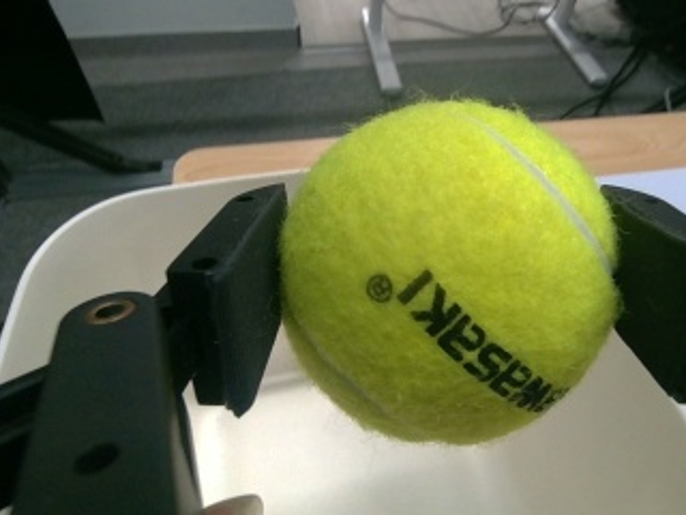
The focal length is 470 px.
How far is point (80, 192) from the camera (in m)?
1.235
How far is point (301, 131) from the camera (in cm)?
141.3
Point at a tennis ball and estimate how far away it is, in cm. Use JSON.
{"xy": [446, 243], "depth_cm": 8.1}
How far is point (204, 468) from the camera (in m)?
0.239
